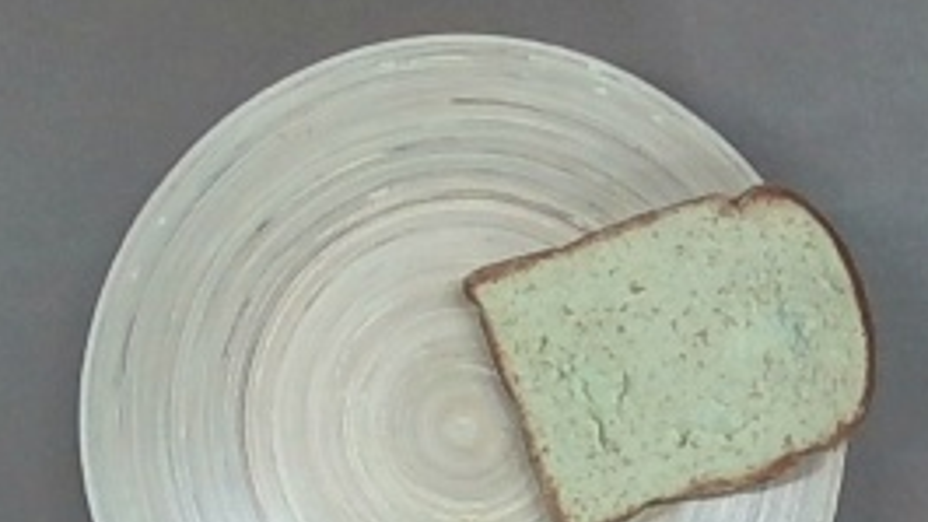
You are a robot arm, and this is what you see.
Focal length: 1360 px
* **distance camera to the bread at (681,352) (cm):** 51.9
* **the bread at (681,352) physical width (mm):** 140
